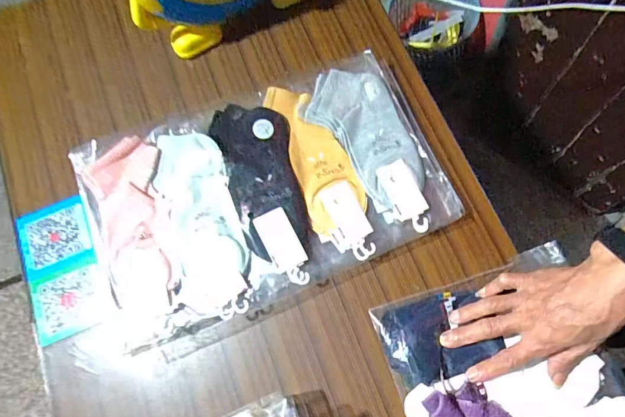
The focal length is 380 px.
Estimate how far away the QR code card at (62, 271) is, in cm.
48.3
